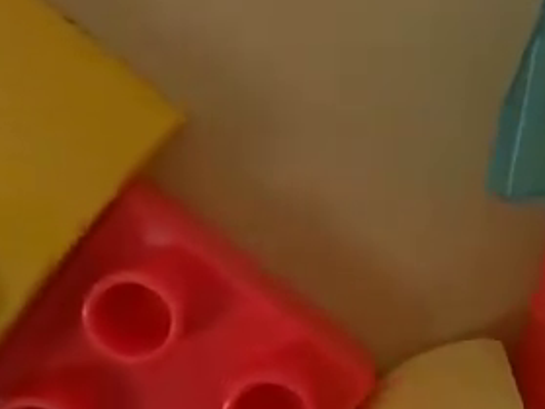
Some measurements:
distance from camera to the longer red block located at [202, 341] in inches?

3.1 inches

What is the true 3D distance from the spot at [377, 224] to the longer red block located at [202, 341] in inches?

0.9 inches

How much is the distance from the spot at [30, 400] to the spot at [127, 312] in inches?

0.5 inches

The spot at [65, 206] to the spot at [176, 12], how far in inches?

1.0 inches

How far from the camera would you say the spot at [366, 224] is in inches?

3.3 inches

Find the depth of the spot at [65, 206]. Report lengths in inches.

2.8 inches

